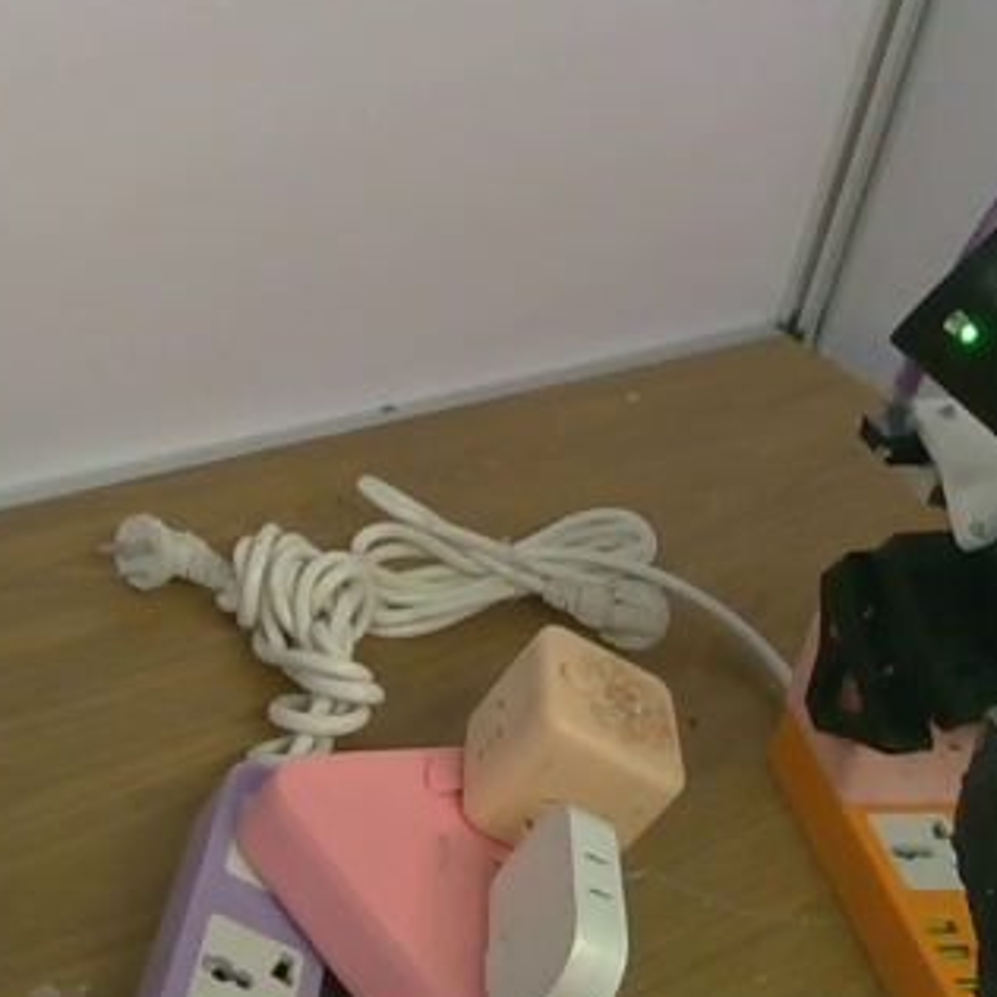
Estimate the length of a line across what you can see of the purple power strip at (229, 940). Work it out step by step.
Physical size ≈ 5.2 cm
Edges: (164, 921), (321, 967)
Apparent size = √((321 - 164)² + (967 - 921)²) = 164 px
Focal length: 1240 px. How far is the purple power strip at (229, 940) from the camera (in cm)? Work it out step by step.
Distance from the camera = focal length · physical size / apparent size = 1240 · 5.2 / 164 = 39.3 cm
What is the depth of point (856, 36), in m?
0.84
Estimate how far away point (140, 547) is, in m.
0.58
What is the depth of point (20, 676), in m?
0.52
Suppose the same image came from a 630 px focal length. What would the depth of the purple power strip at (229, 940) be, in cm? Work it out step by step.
Distance from the camera = focal length · physical size / apparent size = 630 · 5.2 / 164 = 20.0 cm
